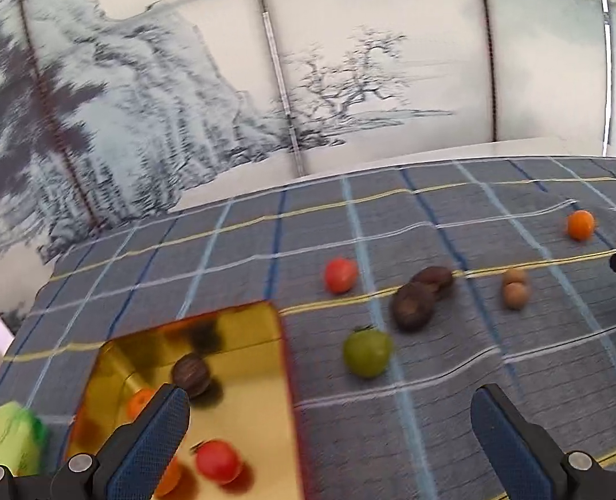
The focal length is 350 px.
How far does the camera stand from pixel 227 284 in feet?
1.332

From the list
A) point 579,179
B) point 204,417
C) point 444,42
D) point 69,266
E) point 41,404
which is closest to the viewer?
point 204,417

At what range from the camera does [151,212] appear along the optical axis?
2.473 feet

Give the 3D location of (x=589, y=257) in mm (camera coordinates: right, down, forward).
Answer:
(316, -1, 307)

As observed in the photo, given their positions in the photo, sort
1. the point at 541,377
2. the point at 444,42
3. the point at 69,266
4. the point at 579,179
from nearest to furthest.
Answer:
the point at 541,377 → the point at 579,179 → the point at 69,266 → the point at 444,42

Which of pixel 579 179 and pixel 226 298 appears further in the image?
pixel 579 179

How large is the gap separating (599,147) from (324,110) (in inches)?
34.95

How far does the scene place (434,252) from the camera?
0.372 m

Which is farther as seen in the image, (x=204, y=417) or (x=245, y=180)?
(x=245, y=180)

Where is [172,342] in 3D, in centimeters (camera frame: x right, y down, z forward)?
(-12.4, 8.1, 29.5)

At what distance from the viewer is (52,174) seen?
0.636 metres

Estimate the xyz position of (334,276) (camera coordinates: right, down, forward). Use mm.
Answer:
(25, 26, 340)

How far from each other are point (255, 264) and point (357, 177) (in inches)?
10.56

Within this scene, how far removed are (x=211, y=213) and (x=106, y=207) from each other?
312mm

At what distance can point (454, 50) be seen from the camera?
2.178ft

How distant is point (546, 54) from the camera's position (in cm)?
66.1

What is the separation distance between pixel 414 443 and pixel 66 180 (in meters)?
0.821

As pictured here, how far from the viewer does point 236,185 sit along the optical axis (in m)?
0.775

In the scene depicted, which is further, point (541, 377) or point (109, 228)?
point (109, 228)

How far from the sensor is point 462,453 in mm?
183

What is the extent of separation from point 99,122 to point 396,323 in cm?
70.2

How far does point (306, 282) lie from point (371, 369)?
15.0cm

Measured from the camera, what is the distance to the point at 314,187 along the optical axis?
60.3cm
